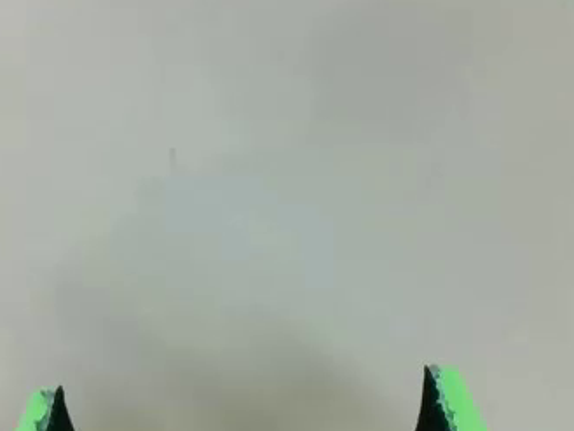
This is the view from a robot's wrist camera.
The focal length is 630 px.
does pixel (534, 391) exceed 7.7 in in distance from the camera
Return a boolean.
True
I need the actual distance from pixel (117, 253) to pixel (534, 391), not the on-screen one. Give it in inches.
8
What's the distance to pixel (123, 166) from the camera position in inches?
10
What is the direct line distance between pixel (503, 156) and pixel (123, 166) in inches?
7
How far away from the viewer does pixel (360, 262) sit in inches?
10
